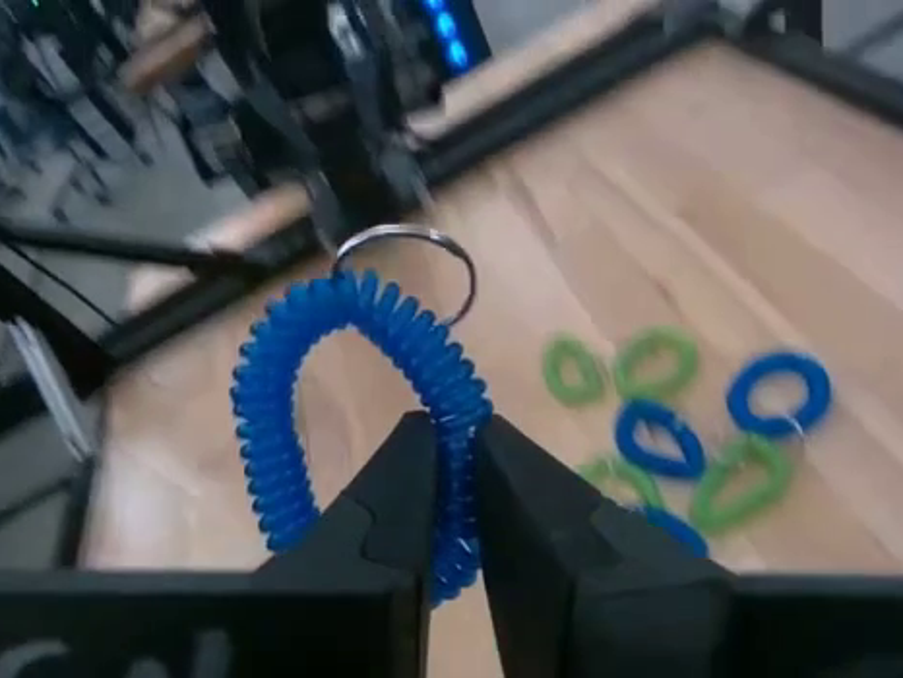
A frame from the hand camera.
[request] Copying the photo's arrangement of the blue coil and the green keychain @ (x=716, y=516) onto a shelf, which side would the green keychain occupy, right or left?
[reply] Right
[request] Which has less clearance from the photo's top edge, the blue coil or the green keychain?
[reply] The blue coil
[request] With pixel rows counted downward from the top edge, which has the larger row number, the green keychain or the blue coil?
[reply] The green keychain
[request] Suppose the blue coil stays put and the green keychain gets nudged away from it. Seen from the camera, does the green keychain slide right or left?
[reply] Right
[request] In a depth image where larger numbers mean farther from the camera, which would have the larger value, the blue coil or the green keychain?
[reply] The green keychain
[request] By the rule that equal-sized things look smaller with distance, which of two equal-sized objects at these positions would seem smallest, the green keychain or the blue coil?
[reply] The green keychain
